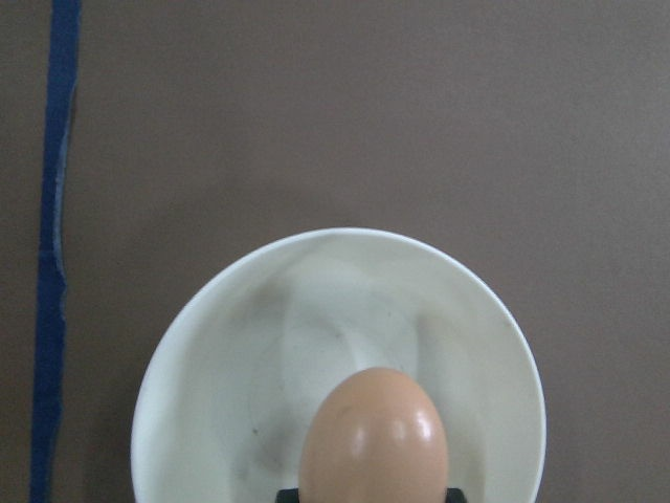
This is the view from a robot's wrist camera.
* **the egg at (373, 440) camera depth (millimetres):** 142
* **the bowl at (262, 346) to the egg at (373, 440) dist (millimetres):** 55
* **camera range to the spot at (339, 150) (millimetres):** 189
